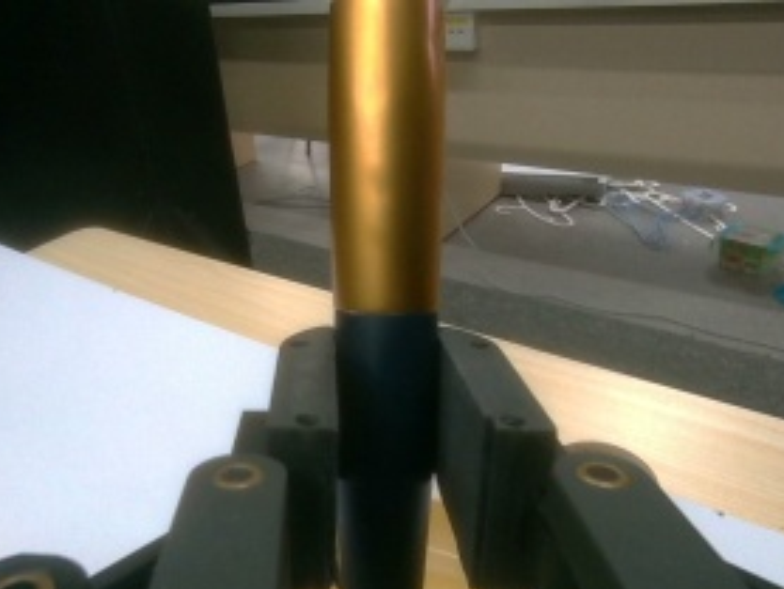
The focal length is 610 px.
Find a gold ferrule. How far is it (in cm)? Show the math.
Position in the image: (387, 32)
Endpoints: (331, 156), (441, 156)
Apparent span = 441 − 331 = 110 px
Actual span ≈ 1.5 cm
Distance from the camera = focal length × actual span / apparent span = 610 × 1.5 / 110 = 8.3 cm
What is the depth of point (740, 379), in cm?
143.3
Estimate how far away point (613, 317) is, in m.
1.67
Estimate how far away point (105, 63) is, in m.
1.08
